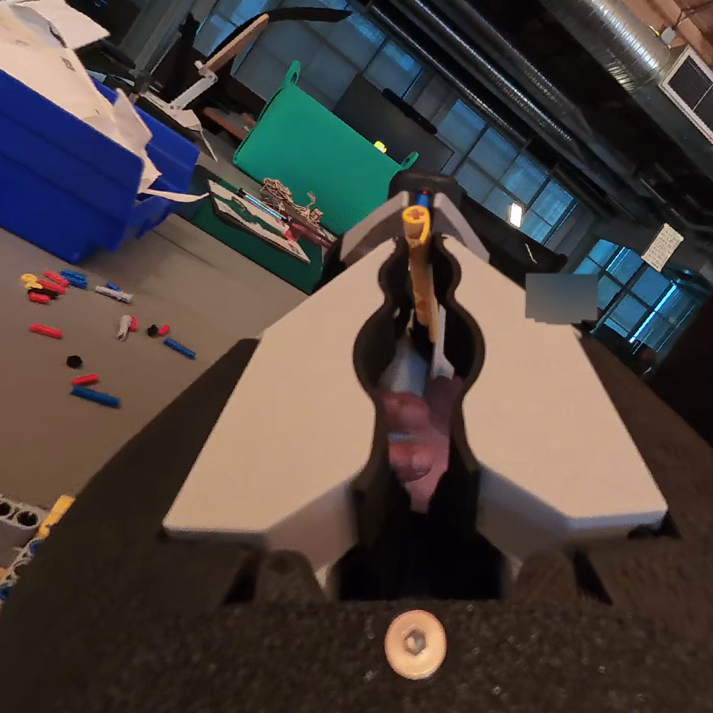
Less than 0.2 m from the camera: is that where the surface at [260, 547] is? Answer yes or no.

Yes.

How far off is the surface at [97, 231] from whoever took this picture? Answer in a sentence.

The surface at [97, 231] appears at a camera distance of 0.405 m.

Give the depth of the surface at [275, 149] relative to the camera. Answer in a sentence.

Looking through the camera, the surface at [275, 149] is about 1.301 m away.

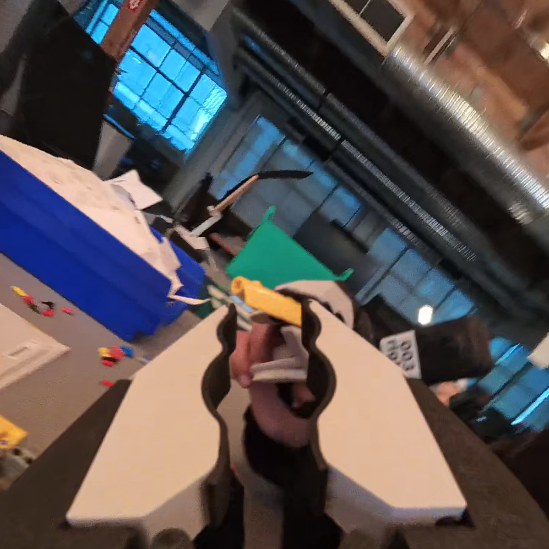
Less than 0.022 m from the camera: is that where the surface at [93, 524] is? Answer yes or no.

No.

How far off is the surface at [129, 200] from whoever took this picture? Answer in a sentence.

The surface at [129, 200] appears at a camera distance of 0.628 m.

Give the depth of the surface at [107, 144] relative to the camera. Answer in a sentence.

Looking through the camera, the surface at [107, 144] is about 5.100 m away.

